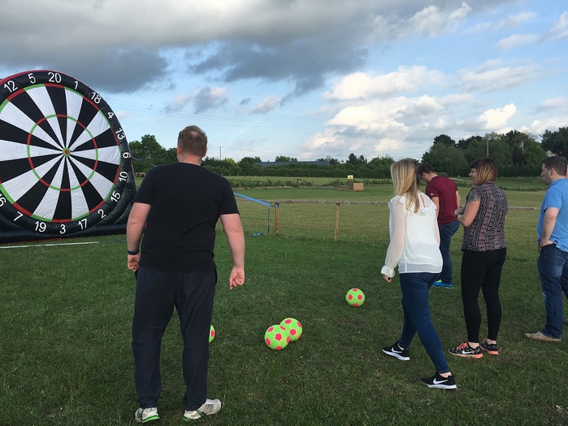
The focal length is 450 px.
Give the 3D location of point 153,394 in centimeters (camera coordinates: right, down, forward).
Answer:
(-94, 131, 323)

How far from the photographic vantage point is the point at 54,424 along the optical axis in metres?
3.14

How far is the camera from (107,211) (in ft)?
39.0

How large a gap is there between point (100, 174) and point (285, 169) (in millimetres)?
53838

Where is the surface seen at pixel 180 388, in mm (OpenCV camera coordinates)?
(-869, 1473, 3781)

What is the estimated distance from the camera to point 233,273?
3.39m

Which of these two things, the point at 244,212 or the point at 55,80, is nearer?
the point at 55,80

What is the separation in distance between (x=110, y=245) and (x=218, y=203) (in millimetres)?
8222

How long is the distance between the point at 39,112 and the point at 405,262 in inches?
394

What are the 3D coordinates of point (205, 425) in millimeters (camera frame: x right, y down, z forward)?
(-558, 1516, 3217)

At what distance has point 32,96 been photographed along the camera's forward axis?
34.4 feet

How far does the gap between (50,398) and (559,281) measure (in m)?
5.17

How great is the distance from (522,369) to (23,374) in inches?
179

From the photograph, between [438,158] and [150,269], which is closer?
[150,269]

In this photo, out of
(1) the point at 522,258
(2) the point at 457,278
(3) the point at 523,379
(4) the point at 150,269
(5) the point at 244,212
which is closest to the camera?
(4) the point at 150,269

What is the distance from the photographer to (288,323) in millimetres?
4922

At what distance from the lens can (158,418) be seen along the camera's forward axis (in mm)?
3234

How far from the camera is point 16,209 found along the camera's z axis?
33.1 feet

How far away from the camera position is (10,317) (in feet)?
17.1

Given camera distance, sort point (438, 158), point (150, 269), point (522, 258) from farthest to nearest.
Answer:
point (438, 158), point (522, 258), point (150, 269)

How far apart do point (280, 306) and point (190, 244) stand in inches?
127

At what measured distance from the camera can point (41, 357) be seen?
4222 millimetres
